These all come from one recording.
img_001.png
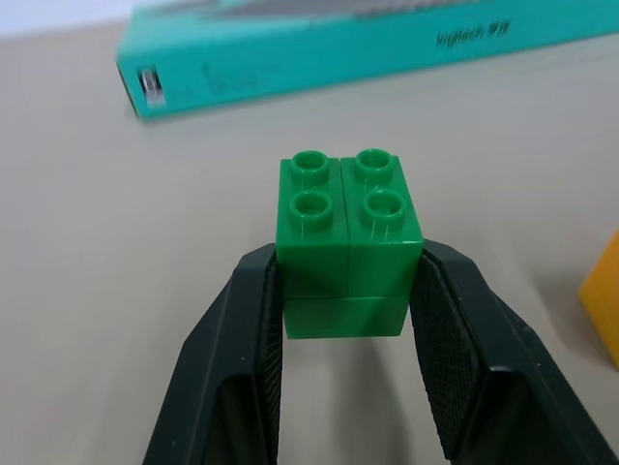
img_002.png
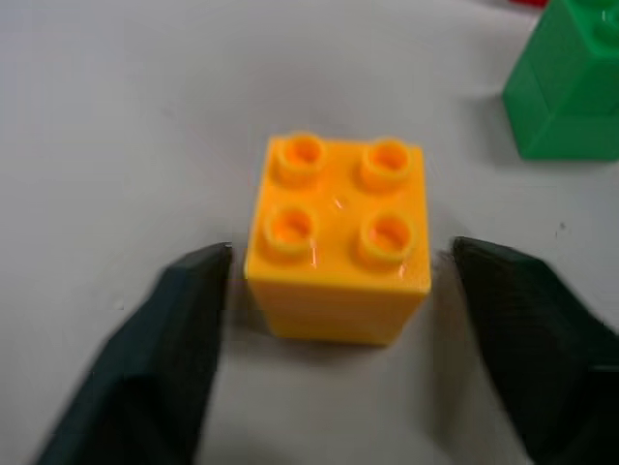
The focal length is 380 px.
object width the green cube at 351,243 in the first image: 3.1 centimeters
